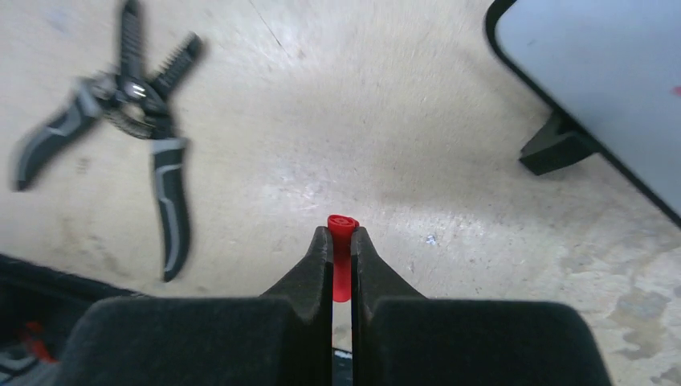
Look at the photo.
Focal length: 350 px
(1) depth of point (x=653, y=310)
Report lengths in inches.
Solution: 7.6
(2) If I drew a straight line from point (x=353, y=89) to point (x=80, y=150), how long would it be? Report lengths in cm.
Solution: 18.7
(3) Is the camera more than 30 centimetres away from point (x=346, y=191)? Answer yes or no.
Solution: No.
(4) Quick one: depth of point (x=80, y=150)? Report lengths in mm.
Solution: 229
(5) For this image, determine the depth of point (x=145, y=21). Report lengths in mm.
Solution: 193
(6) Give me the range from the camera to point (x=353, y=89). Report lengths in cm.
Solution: 18.5
